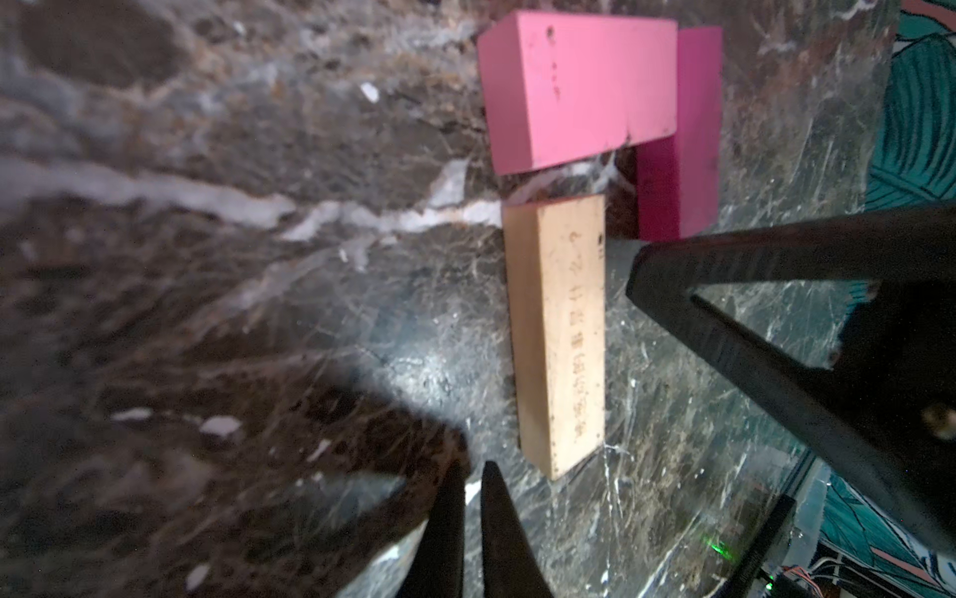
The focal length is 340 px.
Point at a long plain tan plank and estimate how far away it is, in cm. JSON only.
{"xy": [552, 231], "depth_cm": 8.2}
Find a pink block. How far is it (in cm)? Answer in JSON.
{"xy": [579, 75], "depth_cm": 7.7}
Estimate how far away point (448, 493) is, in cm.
7.9
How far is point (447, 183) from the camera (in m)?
0.080
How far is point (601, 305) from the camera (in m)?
0.097
